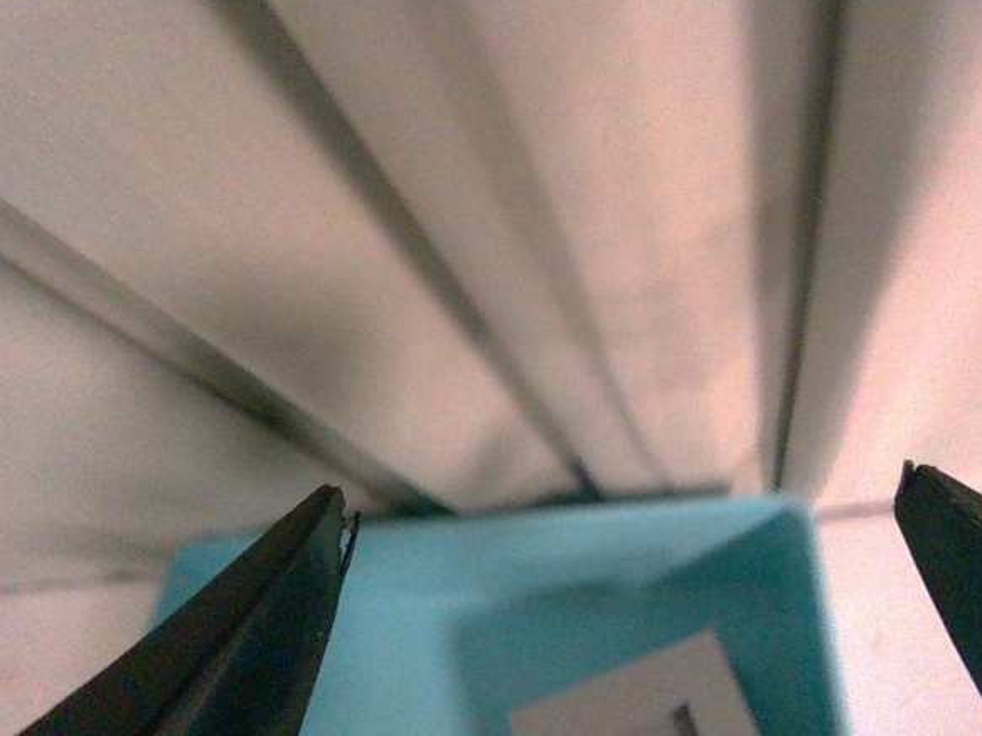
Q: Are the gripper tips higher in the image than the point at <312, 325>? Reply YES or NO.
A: NO.
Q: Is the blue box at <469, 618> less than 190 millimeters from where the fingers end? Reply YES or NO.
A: NO.
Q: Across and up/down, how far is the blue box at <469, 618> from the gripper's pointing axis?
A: 48 millimeters to the left, then 252 millimeters down.
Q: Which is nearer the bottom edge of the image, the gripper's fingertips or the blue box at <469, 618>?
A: The blue box at <469, 618>.
